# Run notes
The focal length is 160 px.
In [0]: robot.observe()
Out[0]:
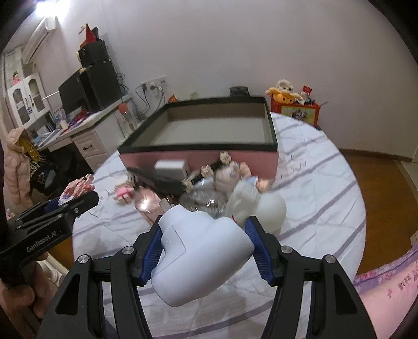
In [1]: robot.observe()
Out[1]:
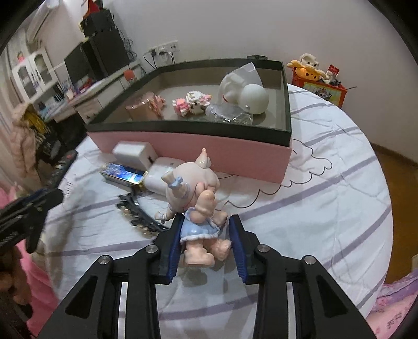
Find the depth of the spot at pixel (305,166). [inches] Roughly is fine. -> Looks like 6 inches.
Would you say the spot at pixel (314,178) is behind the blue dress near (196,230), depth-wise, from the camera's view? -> yes
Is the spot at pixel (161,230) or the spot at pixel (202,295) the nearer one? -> Closer: the spot at pixel (202,295)
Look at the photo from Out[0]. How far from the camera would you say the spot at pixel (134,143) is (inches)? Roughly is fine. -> Looks like 13 inches.
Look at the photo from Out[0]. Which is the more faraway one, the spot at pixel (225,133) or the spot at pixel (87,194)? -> It would be the spot at pixel (225,133).
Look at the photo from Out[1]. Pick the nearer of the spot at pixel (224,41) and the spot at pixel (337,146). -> Should be the spot at pixel (337,146).
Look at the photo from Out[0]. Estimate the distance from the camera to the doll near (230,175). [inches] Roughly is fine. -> 8 inches.
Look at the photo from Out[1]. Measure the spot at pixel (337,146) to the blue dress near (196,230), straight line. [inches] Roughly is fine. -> Somewhere around 8 inches.
